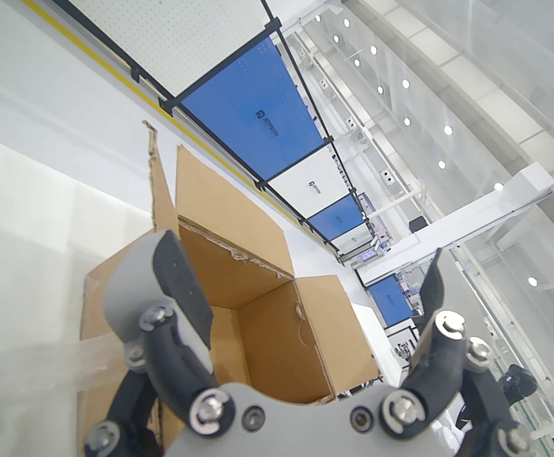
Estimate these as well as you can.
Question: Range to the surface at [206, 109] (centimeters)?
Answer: 247 cm

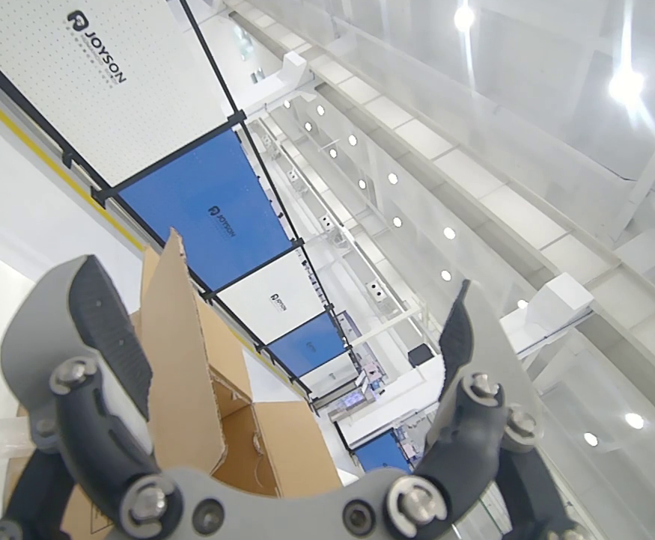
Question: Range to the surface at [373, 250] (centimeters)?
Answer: 820 cm

